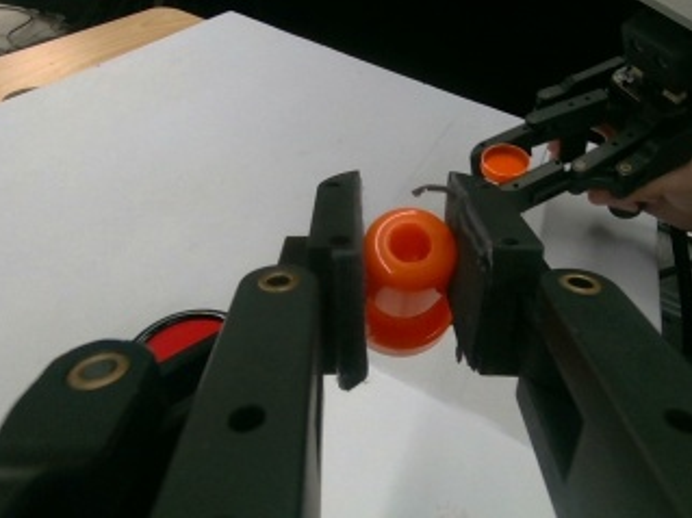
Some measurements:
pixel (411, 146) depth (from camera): 407 mm
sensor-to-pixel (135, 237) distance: 290 mm
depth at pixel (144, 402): 57 mm
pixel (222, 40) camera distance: 496 mm
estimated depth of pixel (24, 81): 421 mm
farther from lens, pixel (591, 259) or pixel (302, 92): pixel (302, 92)
